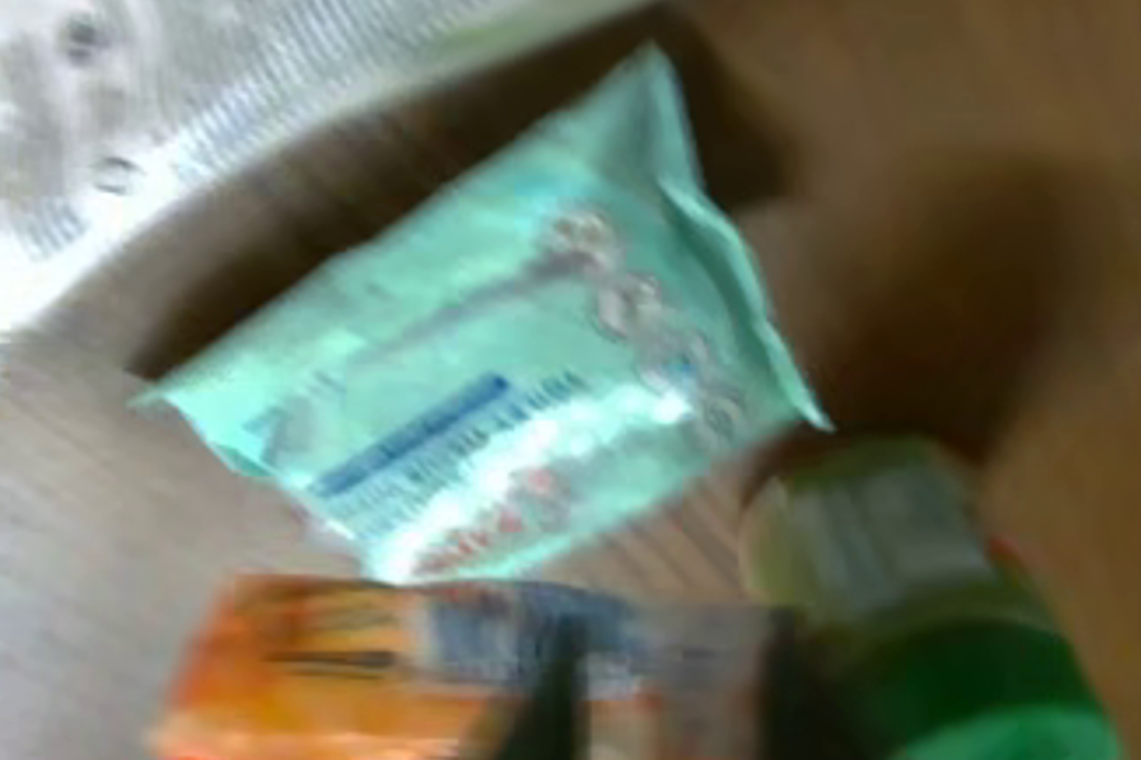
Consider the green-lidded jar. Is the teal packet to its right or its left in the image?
Left

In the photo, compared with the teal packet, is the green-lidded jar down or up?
Down

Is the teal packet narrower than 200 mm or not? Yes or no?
Yes

